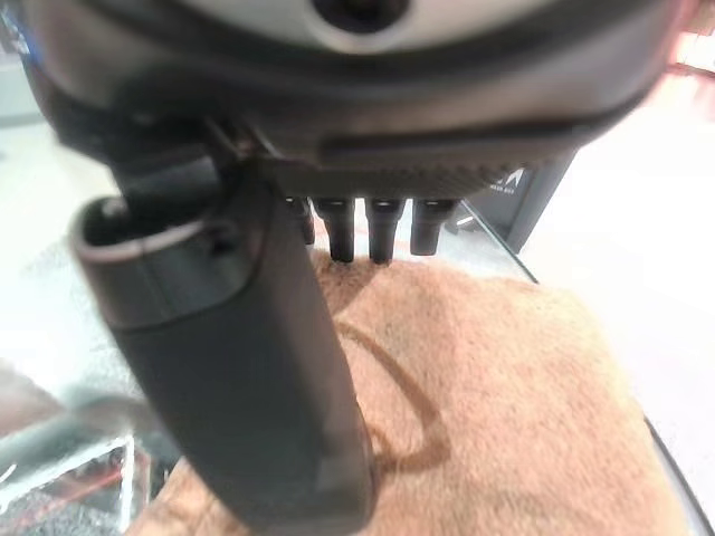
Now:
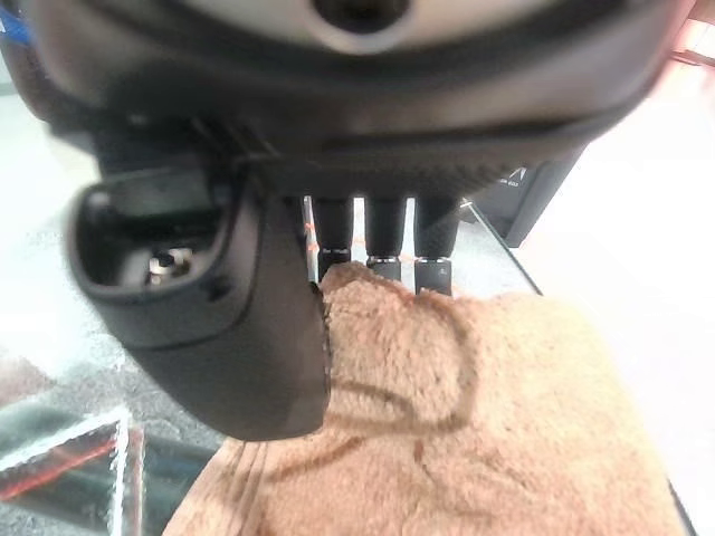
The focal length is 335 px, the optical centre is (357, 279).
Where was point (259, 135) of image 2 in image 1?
on the gripper
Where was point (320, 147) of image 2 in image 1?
on the gripper
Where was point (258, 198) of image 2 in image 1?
on the gripper
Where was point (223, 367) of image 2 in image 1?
on the gripper
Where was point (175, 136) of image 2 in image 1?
on the gripper
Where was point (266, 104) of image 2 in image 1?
on the gripper
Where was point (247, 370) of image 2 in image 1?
on the gripper
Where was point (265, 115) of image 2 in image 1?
on the gripper
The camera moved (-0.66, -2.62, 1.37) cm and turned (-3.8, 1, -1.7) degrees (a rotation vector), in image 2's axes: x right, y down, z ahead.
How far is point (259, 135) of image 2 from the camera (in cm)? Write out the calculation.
In image 1: it moves with the camera, so can't triangulate
Estimated depth ~ 5.4 cm
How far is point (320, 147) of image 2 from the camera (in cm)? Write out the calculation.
In image 1: it moves with the camera, so can't triangulate
Estimated depth ~ 5.6 cm
